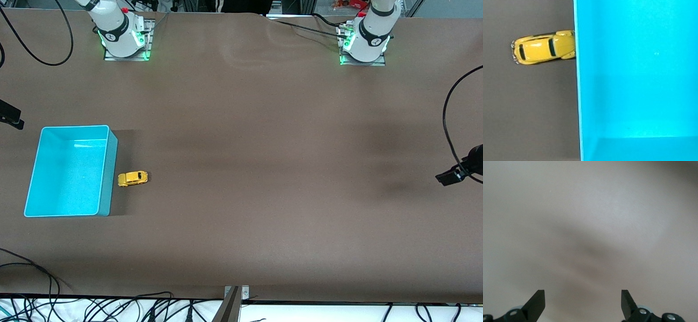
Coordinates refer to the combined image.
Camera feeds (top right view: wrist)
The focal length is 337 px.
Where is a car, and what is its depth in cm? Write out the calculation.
Location: (542, 48)
Endpoints: (542, 34), (545, 61)
Size in the image = sqrt((545 - 542)^2 + (61 - 34)^2) = 27 px
True size ≈ 4.4 cm
Distance = focal length * true size / size in the image = 337 * 4.4 / 27 = 54.9 cm
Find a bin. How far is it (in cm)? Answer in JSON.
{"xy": [656, 107], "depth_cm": 57.9}
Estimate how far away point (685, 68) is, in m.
0.57
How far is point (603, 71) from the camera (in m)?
0.57
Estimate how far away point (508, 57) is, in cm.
56.6
